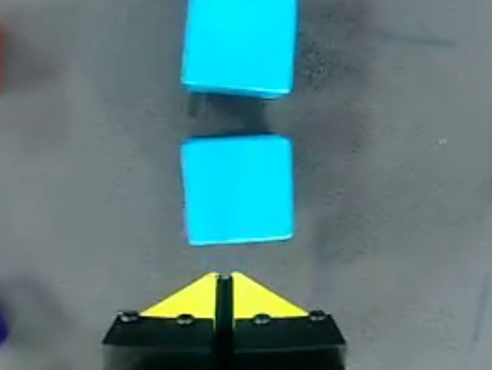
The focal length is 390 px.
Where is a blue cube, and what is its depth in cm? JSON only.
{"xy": [236, 177], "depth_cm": 10.9}
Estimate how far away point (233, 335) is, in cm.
7.8
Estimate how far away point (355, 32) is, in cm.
13.8
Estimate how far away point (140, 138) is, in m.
0.136
